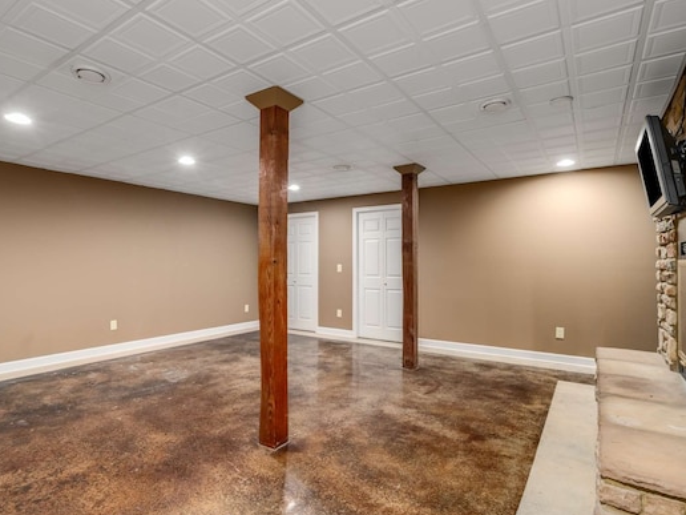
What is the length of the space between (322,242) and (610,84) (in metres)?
4.94

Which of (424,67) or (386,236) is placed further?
(386,236)

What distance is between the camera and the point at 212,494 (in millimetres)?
2091

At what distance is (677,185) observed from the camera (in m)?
2.27

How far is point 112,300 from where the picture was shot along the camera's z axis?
525cm

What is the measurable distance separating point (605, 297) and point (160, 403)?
16.6 feet

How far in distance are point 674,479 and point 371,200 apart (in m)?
5.39

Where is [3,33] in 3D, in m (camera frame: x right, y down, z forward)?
(-1.74, -1.14, 1.89)

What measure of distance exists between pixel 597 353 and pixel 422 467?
2024 millimetres

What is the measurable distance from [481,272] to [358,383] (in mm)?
2537

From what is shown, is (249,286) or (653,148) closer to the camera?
(653,148)

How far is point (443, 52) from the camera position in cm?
217

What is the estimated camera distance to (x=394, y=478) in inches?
90.6

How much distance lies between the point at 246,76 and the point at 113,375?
12.1 ft

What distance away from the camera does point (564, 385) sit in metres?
4.08

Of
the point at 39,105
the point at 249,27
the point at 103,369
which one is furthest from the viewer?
the point at 103,369

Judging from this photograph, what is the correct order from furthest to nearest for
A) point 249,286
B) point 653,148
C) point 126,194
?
point 249,286, point 126,194, point 653,148

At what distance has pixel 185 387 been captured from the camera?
3858mm

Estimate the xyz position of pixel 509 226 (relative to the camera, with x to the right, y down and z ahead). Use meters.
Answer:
(2.24, -0.41, 5.31)

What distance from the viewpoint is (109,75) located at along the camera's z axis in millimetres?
2336

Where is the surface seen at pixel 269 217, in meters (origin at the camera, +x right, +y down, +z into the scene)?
(-0.51, -0.27, 2.61)

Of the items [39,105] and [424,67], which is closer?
[424,67]

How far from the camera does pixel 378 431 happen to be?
2936 millimetres
